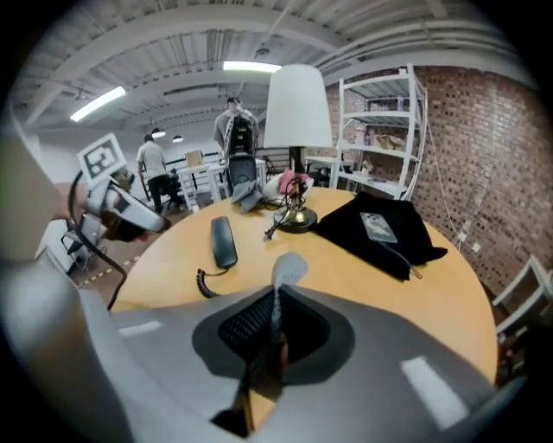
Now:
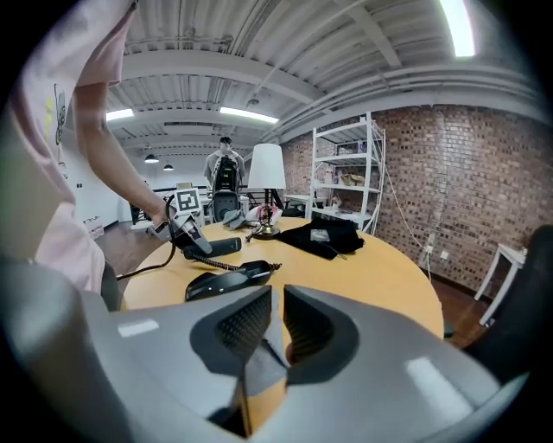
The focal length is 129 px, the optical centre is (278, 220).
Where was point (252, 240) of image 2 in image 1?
[276, 234]
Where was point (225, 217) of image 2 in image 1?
[235, 193]
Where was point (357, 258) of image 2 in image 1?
[427, 271]
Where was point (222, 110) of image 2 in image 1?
[226, 66]
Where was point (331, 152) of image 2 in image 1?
[361, 108]
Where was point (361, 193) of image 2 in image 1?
[399, 160]
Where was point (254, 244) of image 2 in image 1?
[280, 243]
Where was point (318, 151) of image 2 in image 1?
[345, 106]
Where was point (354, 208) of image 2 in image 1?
[387, 175]
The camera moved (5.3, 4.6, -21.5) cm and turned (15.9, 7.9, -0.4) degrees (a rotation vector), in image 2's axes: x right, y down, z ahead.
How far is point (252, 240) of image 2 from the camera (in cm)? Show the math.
Same point in image 1: (276, 234)
Lens distortion: small
Corrected for the turn = (276, 234) rotated by (-15.9, -7.9, 0.4) degrees = (257, 273)
Parallax in y = 273 - 240 = 33 px
Pixels from centre = 273 - 220 = 53 px
Depth = (focal length * move down - pixels from centre * move ahead) / parallax = (129 * 4.6 - 53 * (-21.5)) / 33 = (593.4 - (-1139.5)) / 33 = 1732.9 / 33 = 52.5 cm
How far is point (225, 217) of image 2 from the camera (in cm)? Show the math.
Same point in image 1: (235, 193)
Lens distortion: small
Corrected for the turn = (235, 193) rotated by (-15.9, -7.9, 0.4) degrees = (215, 228)
Parallax in y = 228 - 217 = 11 px
Pixels from centre = 228 - 220 = 8 px
Depth = (focal length * move down - pixels from centre * move ahead) / parallax = (129 * 4.6 - 8 * (-21.5)) / 11 = (593.4 - (-172)) / 11 = 765.4 / 11 = 69.6 cm
